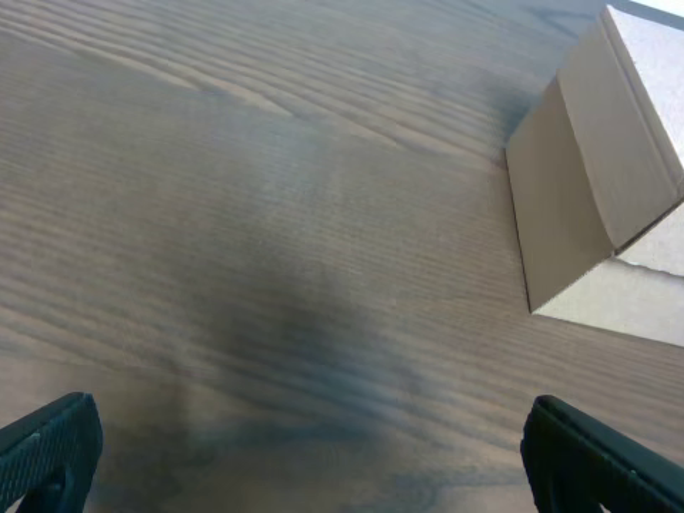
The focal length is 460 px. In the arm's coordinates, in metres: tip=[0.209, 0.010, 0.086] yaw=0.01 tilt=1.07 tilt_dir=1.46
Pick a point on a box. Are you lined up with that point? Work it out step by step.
Box: at (636, 143)
Spot straight below the gripper: (252, 488)
Gap right in the image ≈ 0.141 m
Gap up in the image ≈ 0.123 m
Image right, in the arm's axes = (cos(yaw), sin(yaw)) = (cos(0.01), sin(0.01)) = (1.000, 0.010)
Image up, in the arm's axes = (-sin(yaw), cos(yaw)) = (-0.010, 1.000)
Move = gap right × image right + gap up × image up = 0.141 × (1.000, 0.010) + 0.123 × (-0.010, 1.000) = (0.140, 0.124) m
Goal = tip + move = (0.209, 0.010) + (0.140, 0.124) = (0.349, 0.134) m
Distance to move = √(0.140² + 0.124²) = 0.187 m
Lined up (within 0.02 m)? 0.187 ≥ 0.02, so no
